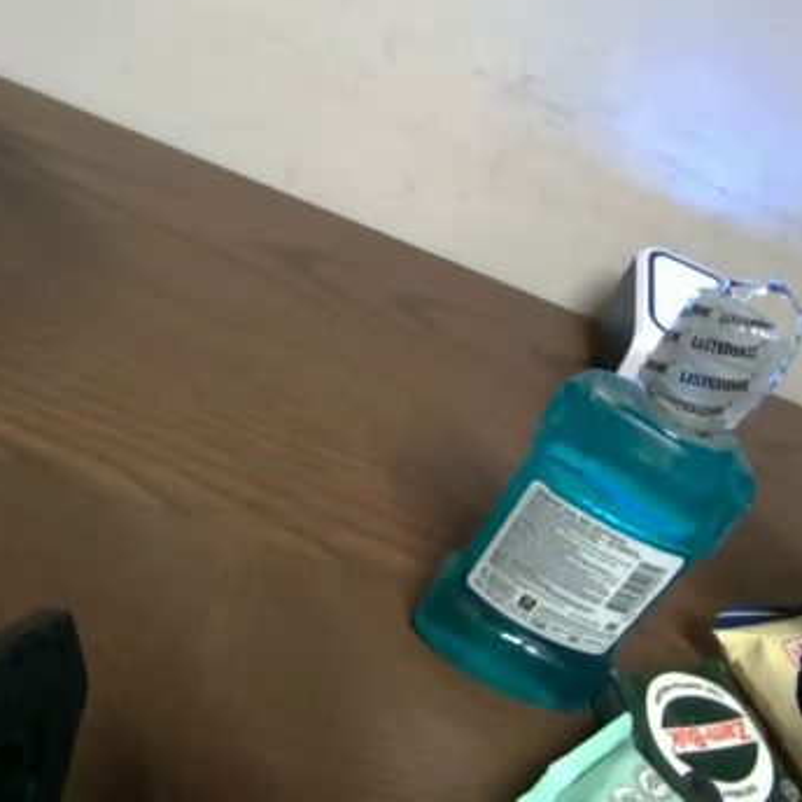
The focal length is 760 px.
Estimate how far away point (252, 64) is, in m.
0.55
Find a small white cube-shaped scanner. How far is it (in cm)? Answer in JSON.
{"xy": [663, 278], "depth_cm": 54.5}
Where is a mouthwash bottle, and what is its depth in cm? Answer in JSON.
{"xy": [628, 497], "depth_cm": 24.3}
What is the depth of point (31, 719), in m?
0.08
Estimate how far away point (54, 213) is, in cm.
43.9
